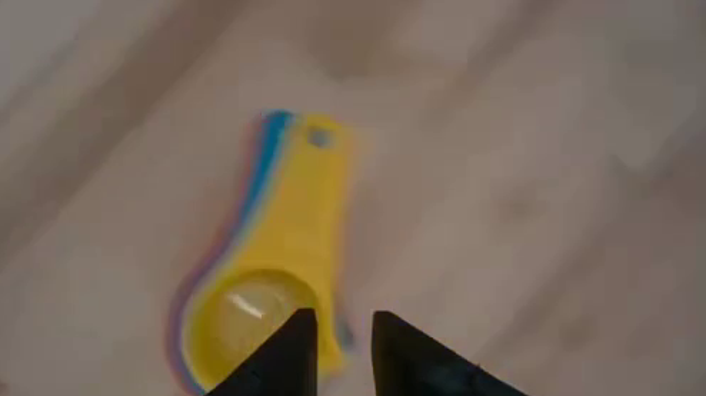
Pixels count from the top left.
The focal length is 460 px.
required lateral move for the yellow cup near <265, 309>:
left
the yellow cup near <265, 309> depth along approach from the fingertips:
9.5cm
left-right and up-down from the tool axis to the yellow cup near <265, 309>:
left 3.1cm, down 4.0cm
